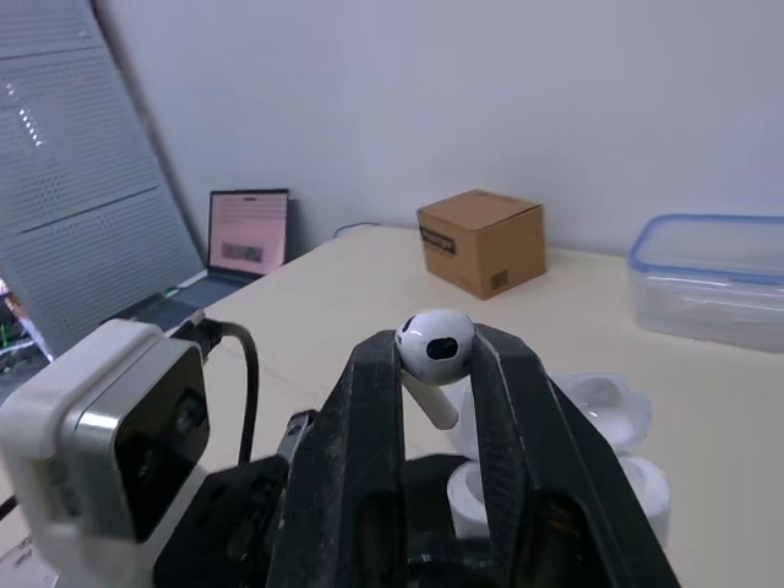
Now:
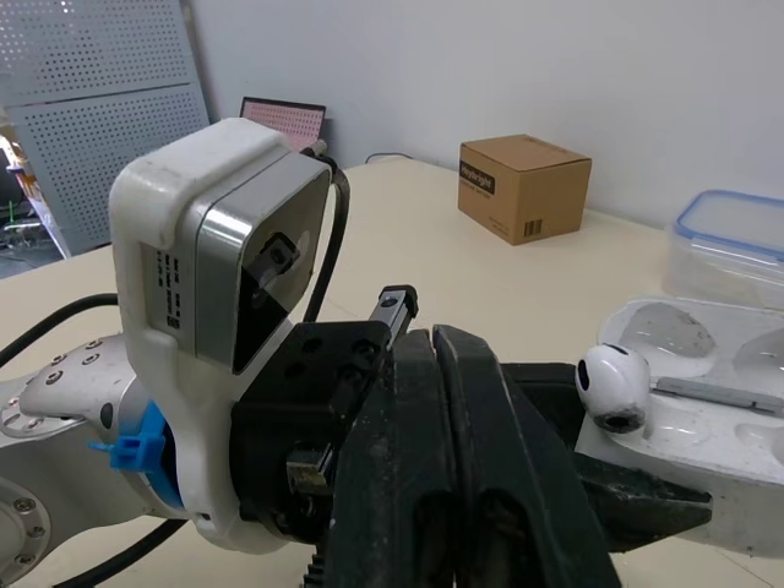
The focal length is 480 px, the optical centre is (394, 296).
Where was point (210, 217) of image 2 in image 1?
moved
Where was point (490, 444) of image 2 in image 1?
on the gripper
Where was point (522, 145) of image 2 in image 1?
[475, 201]
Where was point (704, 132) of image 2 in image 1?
[642, 162]
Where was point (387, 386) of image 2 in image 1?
on the gripper
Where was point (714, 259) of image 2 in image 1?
[673, 288]
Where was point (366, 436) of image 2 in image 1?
on the gripper
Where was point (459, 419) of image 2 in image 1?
on the gripper
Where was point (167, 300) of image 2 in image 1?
moved
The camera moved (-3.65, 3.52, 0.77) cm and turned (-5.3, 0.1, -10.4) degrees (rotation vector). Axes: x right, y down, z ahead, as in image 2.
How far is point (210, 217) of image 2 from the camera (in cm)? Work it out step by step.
Same point in image 1: it moved, so can't triangulate
Depth ≈ 9.6 cm
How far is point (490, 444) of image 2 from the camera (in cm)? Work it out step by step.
Same point in image 1: it moves with the camera, so can't triangulate
Depth ≈ 6.2 cm
